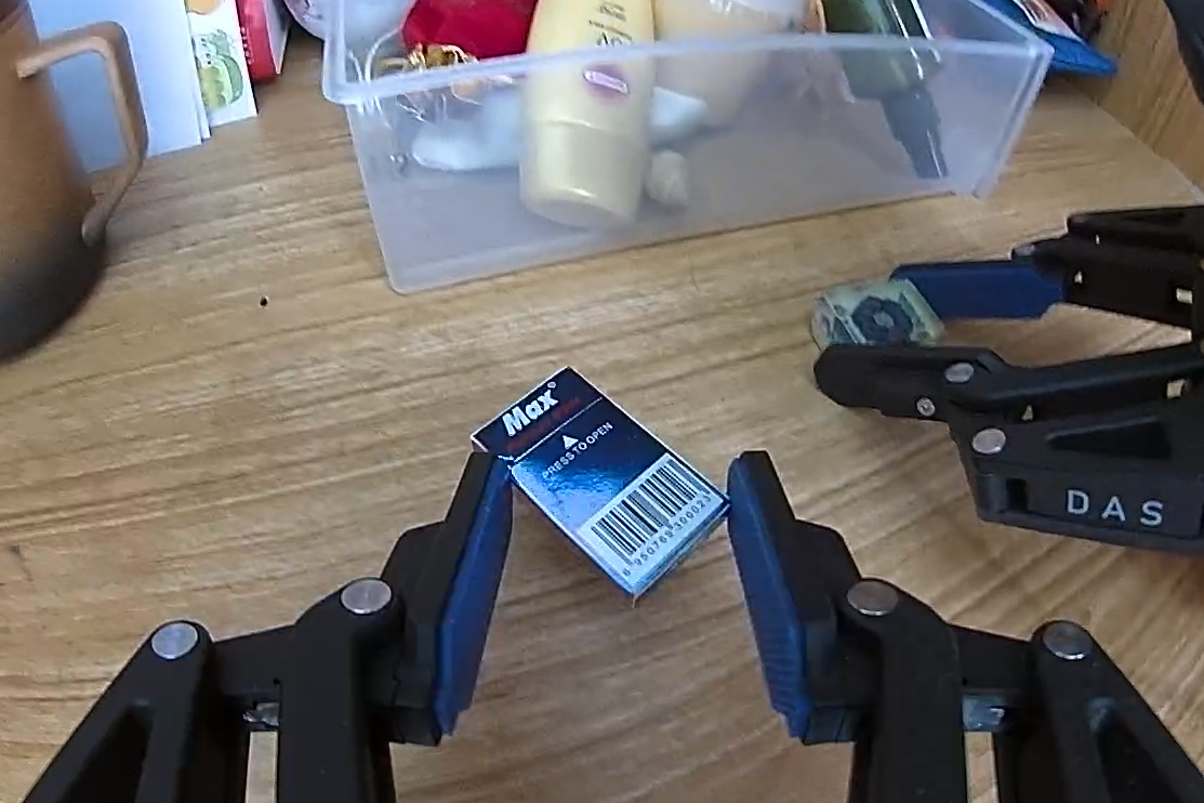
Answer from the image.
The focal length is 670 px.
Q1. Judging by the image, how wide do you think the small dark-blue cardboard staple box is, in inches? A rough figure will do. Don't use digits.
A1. one inch

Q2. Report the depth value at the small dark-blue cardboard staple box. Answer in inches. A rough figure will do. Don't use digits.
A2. five inches

